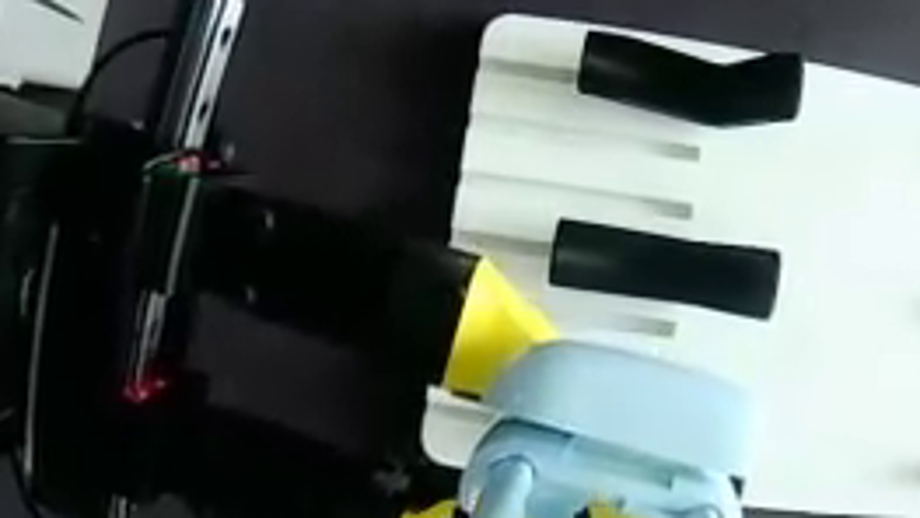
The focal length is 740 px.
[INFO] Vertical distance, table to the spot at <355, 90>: 0.0 cm
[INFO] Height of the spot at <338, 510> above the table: 12.9 cm
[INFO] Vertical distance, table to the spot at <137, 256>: 14.2 cm
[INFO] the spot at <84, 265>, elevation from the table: 14.0 cm
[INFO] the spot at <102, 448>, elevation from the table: 13.2 cm
